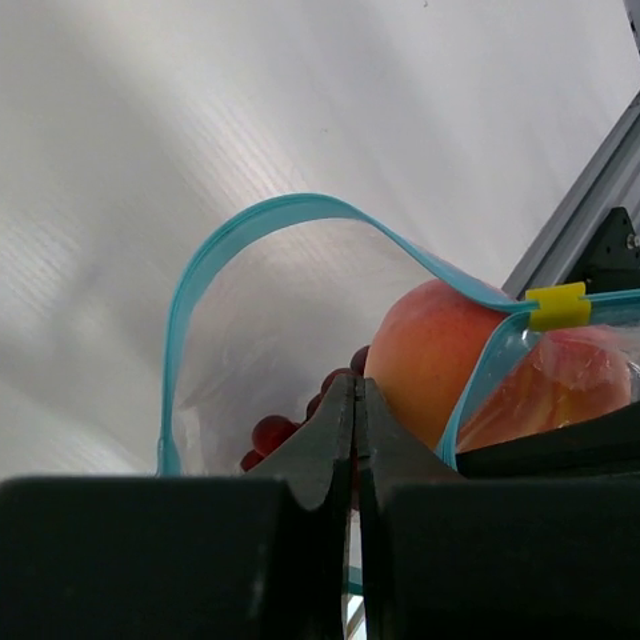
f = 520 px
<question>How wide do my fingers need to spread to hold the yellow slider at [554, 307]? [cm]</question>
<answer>Somewhere near 1.4 centimeters.</answer>
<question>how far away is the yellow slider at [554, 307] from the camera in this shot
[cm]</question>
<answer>The yellow slider at [554, 307] sits about 12.8 centimeters away.</answer>
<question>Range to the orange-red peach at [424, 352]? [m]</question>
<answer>0.138 meters, roughly.</answer>
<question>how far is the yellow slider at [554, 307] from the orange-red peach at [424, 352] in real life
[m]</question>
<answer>~0.035 meters</answer>
